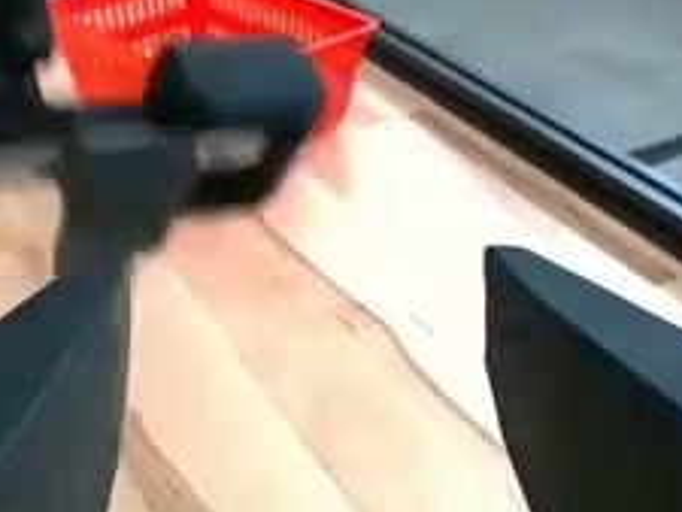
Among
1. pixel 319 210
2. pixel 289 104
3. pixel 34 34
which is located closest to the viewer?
pixel 34 34

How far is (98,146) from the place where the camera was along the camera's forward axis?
8.50 inches

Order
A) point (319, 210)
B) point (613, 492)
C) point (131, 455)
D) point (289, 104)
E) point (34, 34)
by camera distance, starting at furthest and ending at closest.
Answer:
point (319, 210)
point (131, 455)
point (289, 104)
point (34, 34)
point (613, 492)

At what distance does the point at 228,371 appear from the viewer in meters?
0.361

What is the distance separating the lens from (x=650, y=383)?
0.077 metres

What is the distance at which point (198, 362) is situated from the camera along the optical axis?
0.365m

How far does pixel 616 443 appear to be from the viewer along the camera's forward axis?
8.2 centimetres

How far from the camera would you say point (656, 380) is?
0.253 feet

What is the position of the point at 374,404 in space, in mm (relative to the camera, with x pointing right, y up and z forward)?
(10, -50, 350)

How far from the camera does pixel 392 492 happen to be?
318 mm

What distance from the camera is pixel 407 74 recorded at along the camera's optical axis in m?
0.558

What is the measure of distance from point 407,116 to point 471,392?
0.206 metres

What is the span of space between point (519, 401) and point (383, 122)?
429 mm

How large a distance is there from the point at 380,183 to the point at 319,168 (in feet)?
0.102

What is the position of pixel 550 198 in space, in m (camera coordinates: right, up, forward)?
(0.093, 0.027, 0.460)

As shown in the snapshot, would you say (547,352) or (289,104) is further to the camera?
(289,104)

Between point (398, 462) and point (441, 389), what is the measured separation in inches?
1.49

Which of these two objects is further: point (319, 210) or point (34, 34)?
point (319, 210)

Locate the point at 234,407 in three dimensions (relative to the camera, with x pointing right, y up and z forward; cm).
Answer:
(-3.7, -5.1, 34.6)

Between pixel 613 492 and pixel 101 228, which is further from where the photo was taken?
pixel 101 228

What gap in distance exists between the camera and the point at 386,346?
374mm

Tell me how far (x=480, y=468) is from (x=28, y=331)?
26.1 cm

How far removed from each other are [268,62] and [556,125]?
27.9 cm
